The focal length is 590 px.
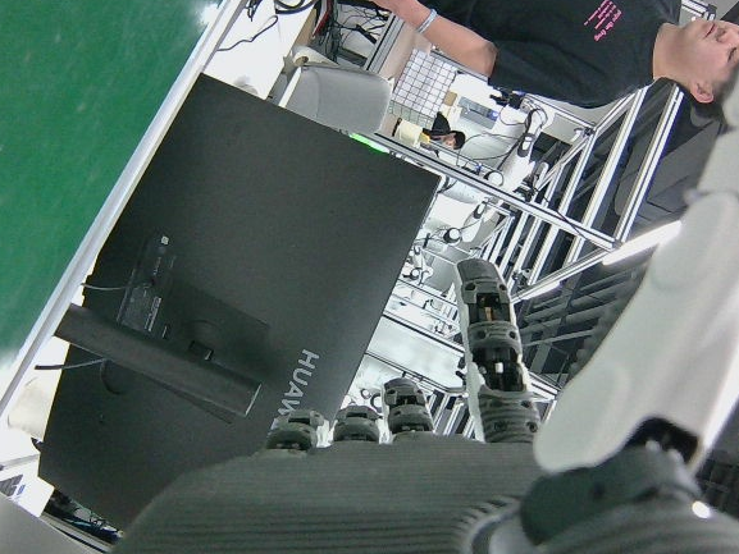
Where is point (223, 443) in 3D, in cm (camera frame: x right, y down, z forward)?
(-15.9, 18.2, 64.4)

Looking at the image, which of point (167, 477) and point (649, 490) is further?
point (167, 477)

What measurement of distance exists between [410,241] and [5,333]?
15.64 inches

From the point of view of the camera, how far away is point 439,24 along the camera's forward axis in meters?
1.51

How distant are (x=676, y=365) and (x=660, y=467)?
13mm

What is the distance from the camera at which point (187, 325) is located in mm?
639

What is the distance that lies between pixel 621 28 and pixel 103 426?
148.2 cm

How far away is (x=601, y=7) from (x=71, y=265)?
1.56m

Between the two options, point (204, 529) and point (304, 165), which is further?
point (304, 165)

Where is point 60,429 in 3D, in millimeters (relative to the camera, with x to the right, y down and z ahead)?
(-365, 180, 697)

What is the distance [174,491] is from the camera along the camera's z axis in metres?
0.10

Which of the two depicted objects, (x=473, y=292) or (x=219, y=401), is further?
(x=219, y=401)

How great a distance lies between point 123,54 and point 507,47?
1469 mm

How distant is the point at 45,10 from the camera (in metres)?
0.17

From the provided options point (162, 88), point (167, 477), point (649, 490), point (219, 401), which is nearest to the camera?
point (649, 490)

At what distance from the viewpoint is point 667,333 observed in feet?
0.24

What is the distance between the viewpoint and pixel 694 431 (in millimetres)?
71

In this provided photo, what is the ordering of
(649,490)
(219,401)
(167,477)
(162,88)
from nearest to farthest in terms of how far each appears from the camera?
(649,490) → (162,88) → (219,401) → (167,477)

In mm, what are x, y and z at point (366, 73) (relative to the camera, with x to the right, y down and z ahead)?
(-8, -657, 1936)

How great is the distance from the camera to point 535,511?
0.08m

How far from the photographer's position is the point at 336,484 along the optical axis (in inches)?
3.71

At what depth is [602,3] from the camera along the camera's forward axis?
58.49 inches
